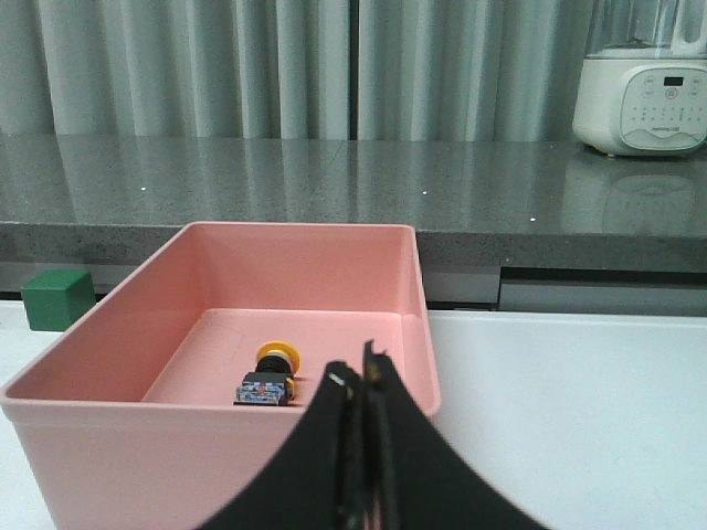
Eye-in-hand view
The estimated depth of pixel 457,135 from the camera is 117 cm.
Pixel 445,54 sits 112 cm from the camera.
The image puts pixel 107,487 at a depth of 31 cm.
